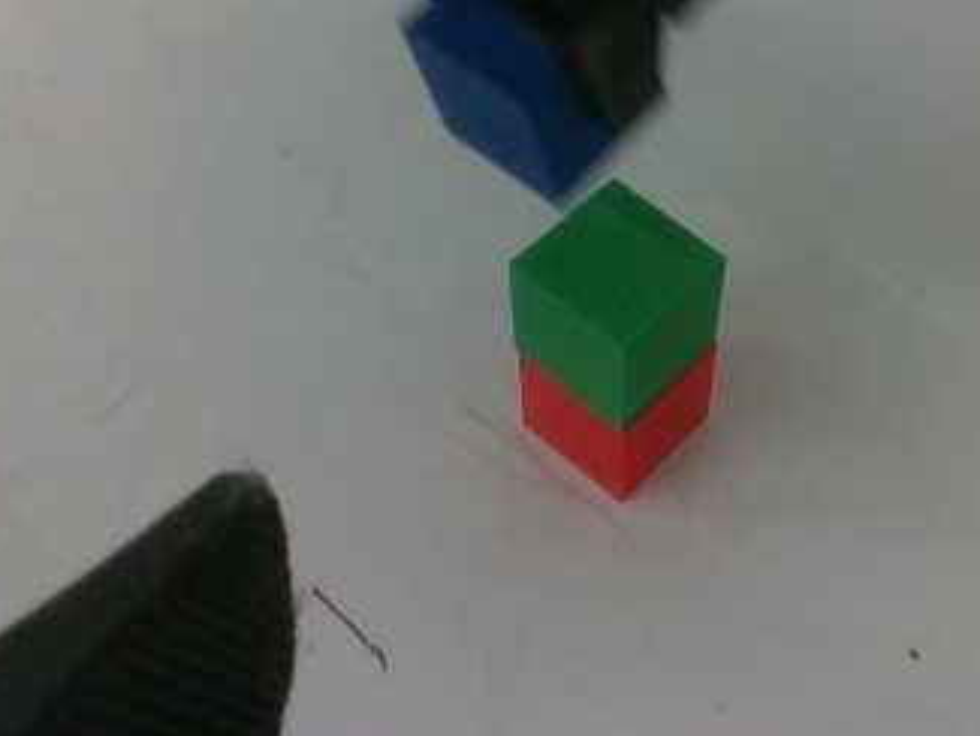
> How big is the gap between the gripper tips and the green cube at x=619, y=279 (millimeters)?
314 mm
